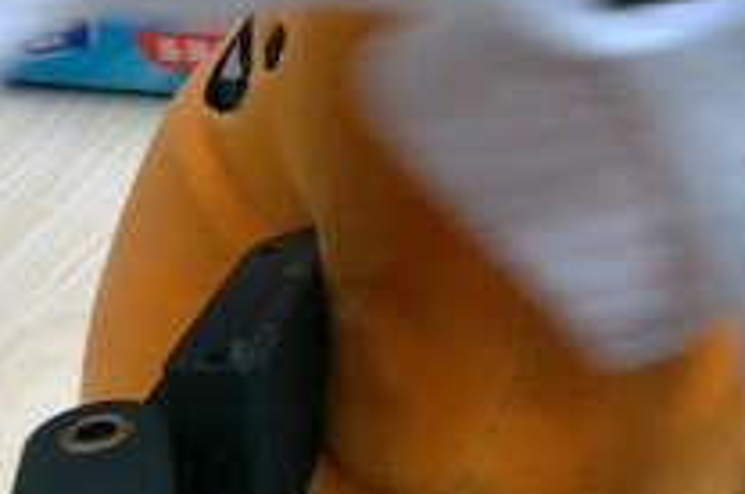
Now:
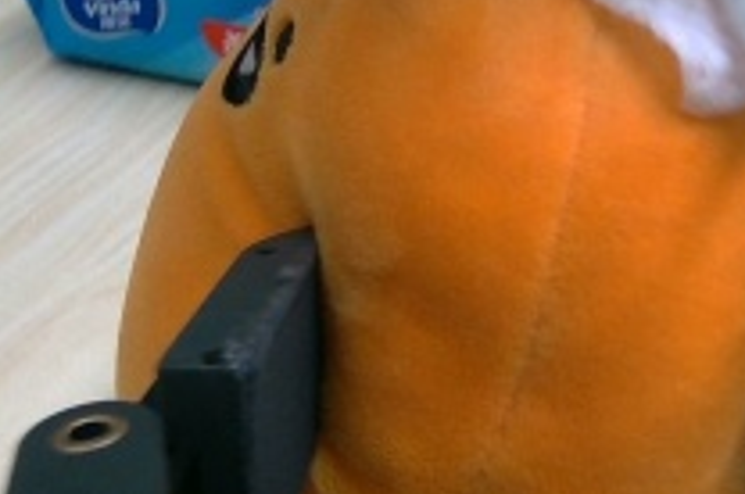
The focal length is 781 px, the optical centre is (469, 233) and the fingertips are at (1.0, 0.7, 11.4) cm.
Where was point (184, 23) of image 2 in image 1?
[117, 35]
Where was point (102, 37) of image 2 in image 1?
[39, 58]
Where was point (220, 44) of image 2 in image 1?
[156, 52]
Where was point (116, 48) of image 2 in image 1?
[55, 67]
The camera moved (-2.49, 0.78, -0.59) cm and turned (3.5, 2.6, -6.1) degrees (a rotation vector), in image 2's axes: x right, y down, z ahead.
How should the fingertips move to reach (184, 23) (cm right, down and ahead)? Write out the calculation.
Match in image 1: (117, 35)
Lens distortion: small
Corrected for the turn = (117, 35) rotated by (-3.5, -2.6, 6.1) degrees = (100, 43)
Parallax in x = 100 - 184 = -84 px
Pixels from centre = 100 - 469 = -369 px
Depth = (focal length × move right - pixels from centre × move ahead) / parallax = (781 × (-2.49) - (-369) × (-0.59)) / (-84) = (-1944.69 - 217.71) / (-84) = -2162.4 / (-84) = 25.7 cm
Right of the camera = (x - centre x) × depth / focal length = (184 - 469) × 25.7 / 781 = -9.4 cm
Down from the camera = (y - centre y) × depth / focal length = (23 - 233) × 25.7 / 781 = -6.9 cm
From the fingertips = (right, down, depth) - fingertips = (-9.4, -6.9, 25.7) - (1.0, 0.7, 11.4) = (-10.4, -7.6, 14.3) cm
If I closed now, would that point be between the fingertips? no
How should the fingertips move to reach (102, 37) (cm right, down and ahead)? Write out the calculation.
Match in image 1: (39, 58)
Lens distortion: small
Corrected for the turn = (39, 58) rotated by (-3.5, -2.6, 6.1) degrees = (17, 57)
Parallax in x = 17 - 102 = -85 px
Pixels from centre = 17 - 469 = -452 px
Depth = (focal length × move right - pixels from centre × move ahead) / parallax = (781 × (-2.49) - (-452) × (-0.59)) / (-85) = (-1944.69 - 266.68) / (-85) = -2211.37 / (-85) = 26.0 cm
Right of the camera = (x - centre x) × depth / focal length = (102 - 469) × 26.0 / 781 = -12.2 cm
Down from the camera = (y - centre y) × depth / focal length = (37 - 233) × 26.0 / 781 = -6.5 cm
From the fingertips = (right, down, depth) - fingertips = (-12.2, -6.5, 26.0) - (1.0, 0.7, 11.4) = (-13.2, -7.2, 14.6) cm
If I closed now, would that point be between the fingertips? no
